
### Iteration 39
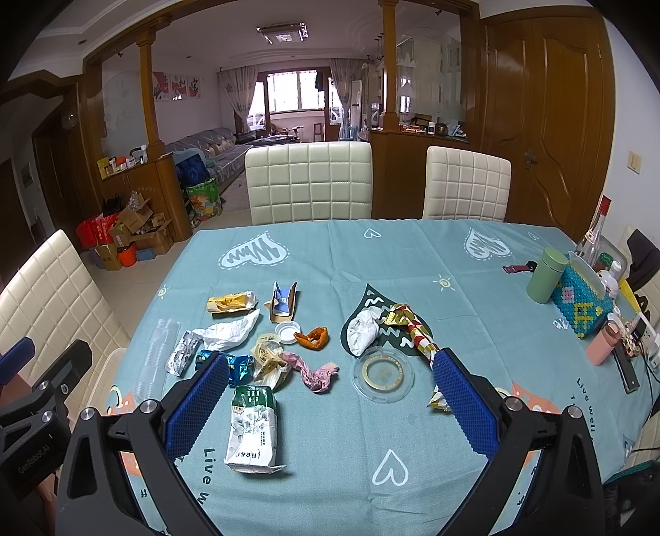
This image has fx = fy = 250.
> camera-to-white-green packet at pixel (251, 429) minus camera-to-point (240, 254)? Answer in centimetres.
-33.4 centimetres.
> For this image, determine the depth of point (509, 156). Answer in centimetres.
133.6 centimetres.

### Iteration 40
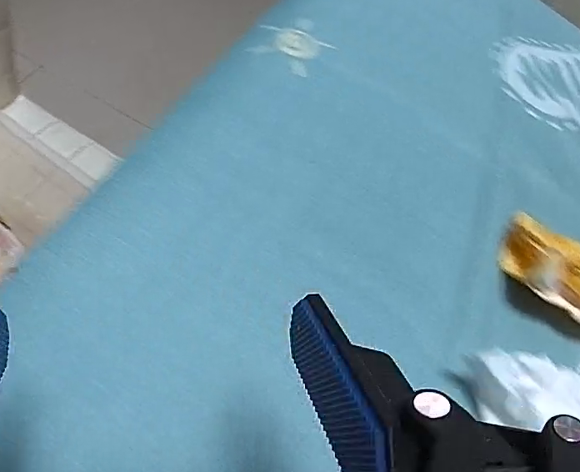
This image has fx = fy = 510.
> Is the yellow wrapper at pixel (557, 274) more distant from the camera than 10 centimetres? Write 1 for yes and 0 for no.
1
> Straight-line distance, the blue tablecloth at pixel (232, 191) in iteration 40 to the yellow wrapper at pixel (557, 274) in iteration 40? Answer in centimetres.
15.7 centimetres.

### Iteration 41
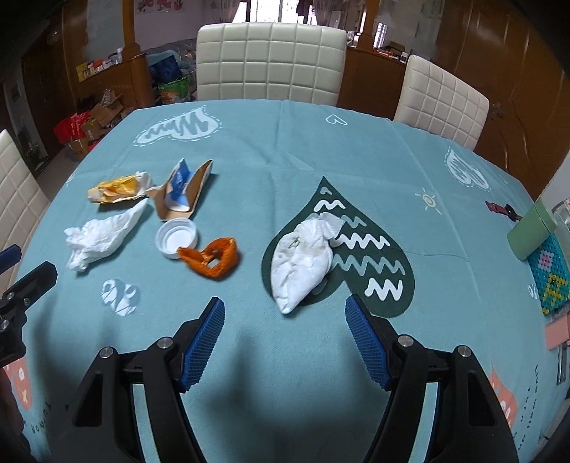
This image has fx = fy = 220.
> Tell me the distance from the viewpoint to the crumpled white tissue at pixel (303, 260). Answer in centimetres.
16.6 centimetres.
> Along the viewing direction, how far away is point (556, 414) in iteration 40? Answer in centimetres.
18.3 centimetres.
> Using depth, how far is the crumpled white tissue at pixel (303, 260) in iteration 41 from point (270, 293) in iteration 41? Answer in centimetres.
3.7 centimetres.
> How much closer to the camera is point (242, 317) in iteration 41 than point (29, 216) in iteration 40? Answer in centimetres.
33.6 centimetres.
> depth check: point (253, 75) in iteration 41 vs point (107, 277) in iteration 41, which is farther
Point (253, 75) in iteration 41.
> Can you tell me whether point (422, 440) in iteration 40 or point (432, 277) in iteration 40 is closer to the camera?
Point (422, 440) in iteration 40.
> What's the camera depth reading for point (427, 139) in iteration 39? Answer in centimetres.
172.3 centimetres.
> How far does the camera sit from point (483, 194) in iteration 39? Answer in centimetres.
80.3 centimetres.
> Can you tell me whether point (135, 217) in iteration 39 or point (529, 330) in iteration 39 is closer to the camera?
Point (529, 330) in iteration 39.
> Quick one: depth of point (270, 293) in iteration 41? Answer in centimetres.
17.2 centimetres.
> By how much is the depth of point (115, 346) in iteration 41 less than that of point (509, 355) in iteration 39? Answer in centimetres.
20.6 centimetres.
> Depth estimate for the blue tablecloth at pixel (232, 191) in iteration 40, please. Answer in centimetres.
21.7 centimetres.
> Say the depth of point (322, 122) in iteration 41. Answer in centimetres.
35.2 centimetres.
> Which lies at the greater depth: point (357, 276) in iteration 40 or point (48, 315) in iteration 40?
Point (357, 276) in iteration 40.
